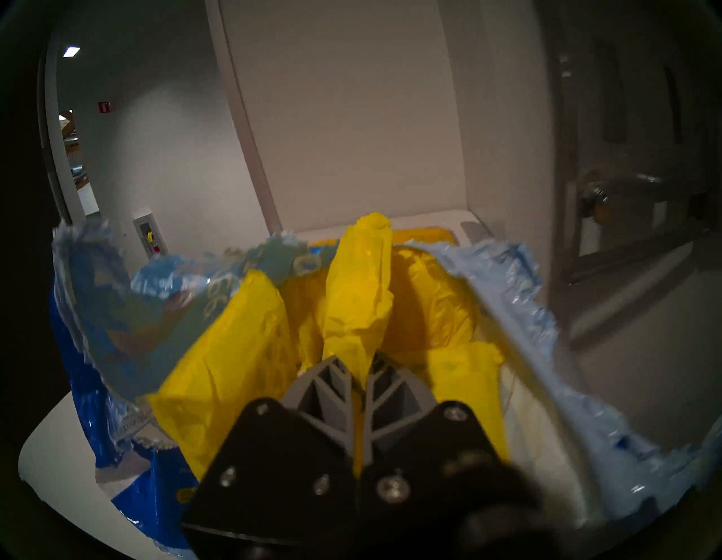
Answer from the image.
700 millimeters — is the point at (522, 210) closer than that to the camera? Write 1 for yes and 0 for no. 1
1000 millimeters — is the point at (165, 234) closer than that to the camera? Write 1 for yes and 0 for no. 0
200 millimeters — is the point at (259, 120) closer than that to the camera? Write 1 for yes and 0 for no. 0
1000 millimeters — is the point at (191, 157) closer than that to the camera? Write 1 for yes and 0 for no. 0
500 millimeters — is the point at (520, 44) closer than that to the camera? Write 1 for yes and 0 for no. 1
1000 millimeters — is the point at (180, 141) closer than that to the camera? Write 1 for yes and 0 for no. 0
